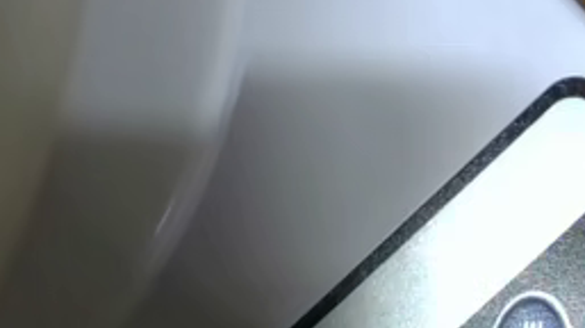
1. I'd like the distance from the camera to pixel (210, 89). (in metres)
0.092 metres.
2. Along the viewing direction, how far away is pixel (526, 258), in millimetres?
97 millimetres.
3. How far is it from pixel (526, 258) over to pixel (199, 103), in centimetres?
4.7 centimetres.
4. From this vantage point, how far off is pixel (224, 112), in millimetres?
93 millimetres.
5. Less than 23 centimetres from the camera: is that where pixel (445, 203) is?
Yes.
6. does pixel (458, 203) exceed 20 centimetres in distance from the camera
No.
